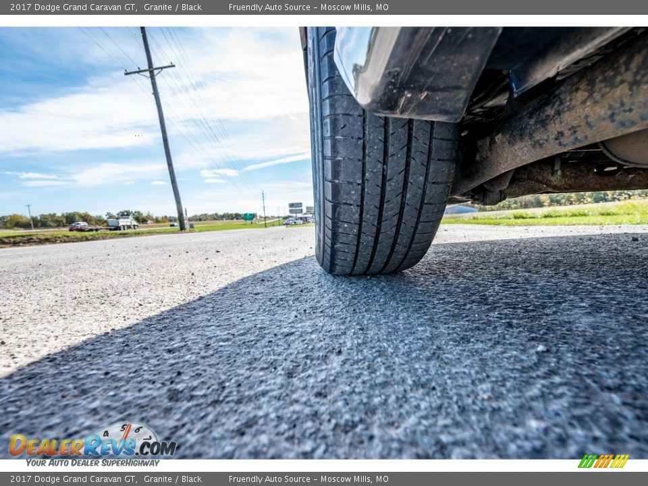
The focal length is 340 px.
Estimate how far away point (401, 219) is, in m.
0.606
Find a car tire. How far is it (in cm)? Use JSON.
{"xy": [372, 175], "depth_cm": 55.3}
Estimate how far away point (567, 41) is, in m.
0.330
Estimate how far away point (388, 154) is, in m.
0.538
